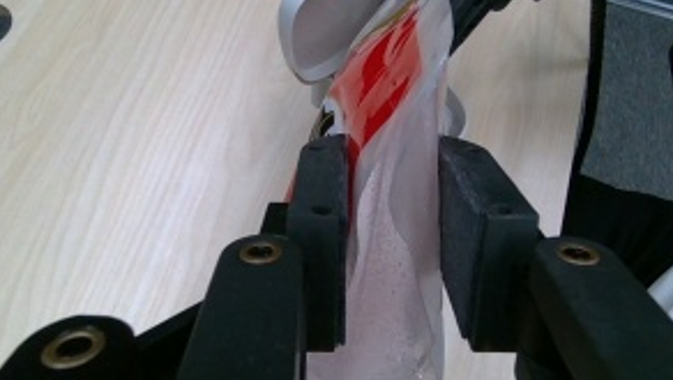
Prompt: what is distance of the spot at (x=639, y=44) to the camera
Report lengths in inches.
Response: 45.6 in.

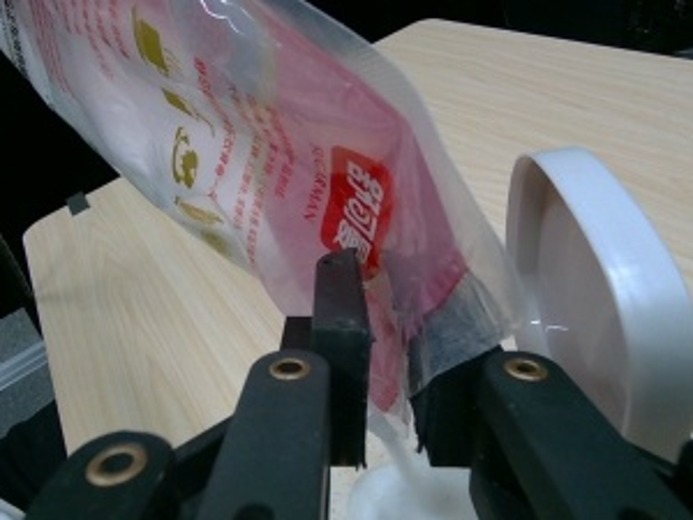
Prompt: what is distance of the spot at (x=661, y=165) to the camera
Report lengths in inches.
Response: 14.5 in.

